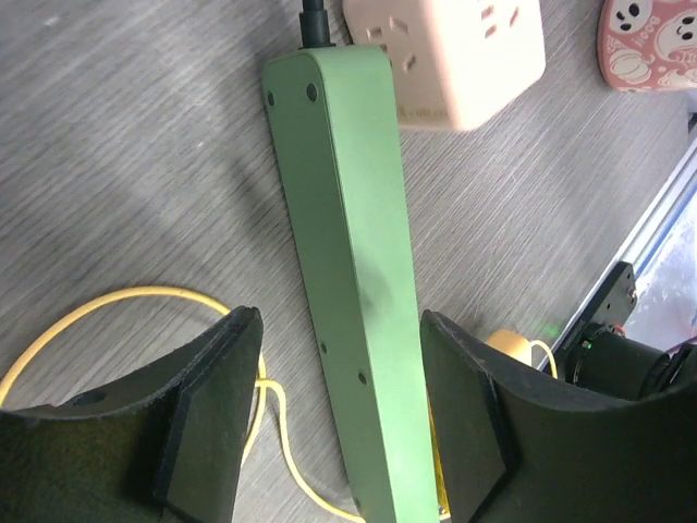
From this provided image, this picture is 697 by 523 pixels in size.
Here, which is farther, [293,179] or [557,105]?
[557,105]

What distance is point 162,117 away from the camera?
149 mm

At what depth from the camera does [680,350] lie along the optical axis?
349 millimetres

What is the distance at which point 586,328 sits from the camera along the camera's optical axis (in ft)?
1.27

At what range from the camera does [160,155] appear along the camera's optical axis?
152 mm

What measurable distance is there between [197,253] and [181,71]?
0.07m

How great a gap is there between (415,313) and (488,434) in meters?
0.10

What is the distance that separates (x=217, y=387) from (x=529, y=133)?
260mm

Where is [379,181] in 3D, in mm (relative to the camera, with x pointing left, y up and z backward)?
(-11, 29, -150)

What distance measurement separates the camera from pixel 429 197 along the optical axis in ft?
0.78

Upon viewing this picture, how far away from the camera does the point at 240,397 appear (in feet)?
0.38

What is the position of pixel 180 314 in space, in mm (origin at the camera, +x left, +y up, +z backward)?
(68, -20, -171)

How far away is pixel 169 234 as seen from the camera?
0.16 metres

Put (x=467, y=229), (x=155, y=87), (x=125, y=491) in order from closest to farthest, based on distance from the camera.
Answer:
(x=125, y=491) < (x=155, y=87) < (x=467, y=229)

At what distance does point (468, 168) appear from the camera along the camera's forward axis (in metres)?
0.25

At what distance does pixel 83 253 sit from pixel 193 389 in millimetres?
94

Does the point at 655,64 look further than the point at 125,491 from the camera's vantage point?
Yes
